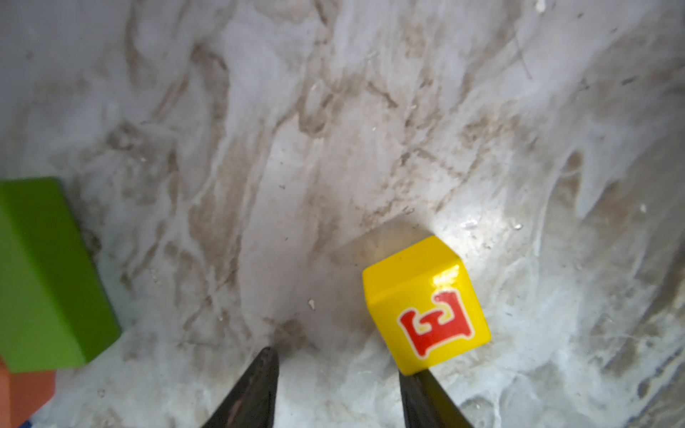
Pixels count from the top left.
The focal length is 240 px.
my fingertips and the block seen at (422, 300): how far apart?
The block seen at (422, 300) is 4.6 centimetres away.

